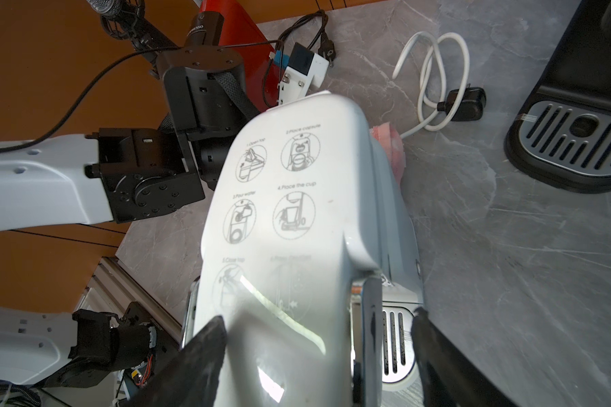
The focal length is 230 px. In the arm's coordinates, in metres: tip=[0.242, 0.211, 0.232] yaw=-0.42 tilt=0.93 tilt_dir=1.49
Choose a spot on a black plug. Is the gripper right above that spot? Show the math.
Black plug: at (473, 102)
Going straight down, the gripper lands at: (321, 328)
Offset right in the picture ≈ 0.132 m
Offset up in the picture ≈ 0.237 m
Picture right, in the arm's axes = (cos(yaw), sin(yaw)) = (cos(-0.42), sin(-0.42)) = (0.913, -0.408)
Picture up, in the arm's axes = (-sin(yaw), cos(yaw)) = (0.408, 0.913)
Move = offset right × picture right + offset up × picture up = 0.132 × (0.913, -0.408) + 0.237 × (0.408, 0.913) = (0.217, 0.163) m
Goal = tip + move = (0.242, 0.211) + (0.217, 0.163) = (0.459, 0.374) m
Length of the move = √(0.217² + 0.163²) = 0.271 m
Lined up (within 0.02 m)? 0.271 ≥ 0.02, so no
